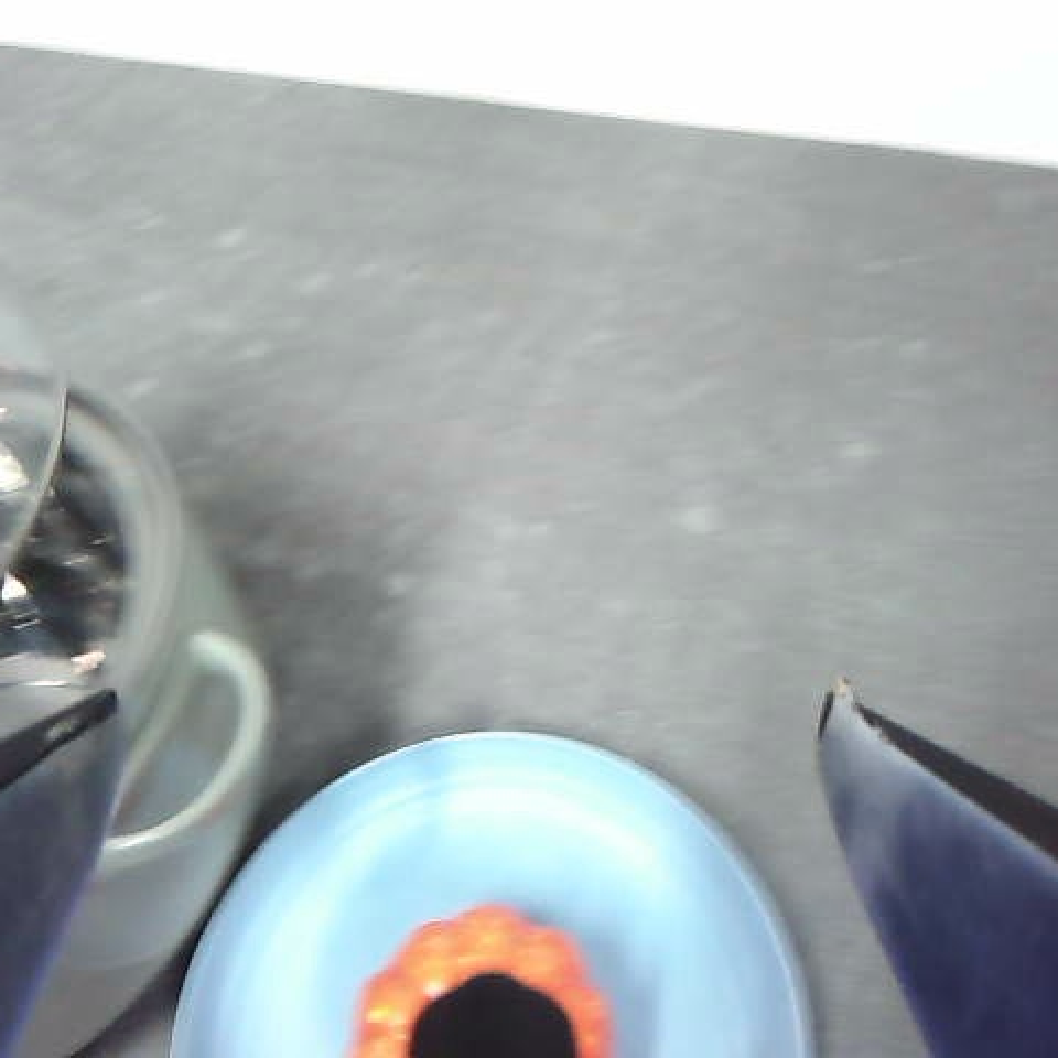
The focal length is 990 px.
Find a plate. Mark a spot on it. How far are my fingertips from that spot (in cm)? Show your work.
Where the fingertips would meet: at (475, 717), depth ≈ 13.4 cm
Plate: at (554, 827), depth ≈ 37.3 cm
Ahead = object depth - fingertip depth = 37.3 - 13.4 = 23.9 cm
Right of the fingertips ≈ 2.9 cm
Down from the fingertips ≈ 8.7 cm
Total distance = √(ahead² + right² + down²) = √(23.9² + 2.9² + 8.7²) = 25.6 cm
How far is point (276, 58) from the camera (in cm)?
78.0
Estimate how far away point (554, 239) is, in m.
0.615
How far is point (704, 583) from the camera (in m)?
0.444
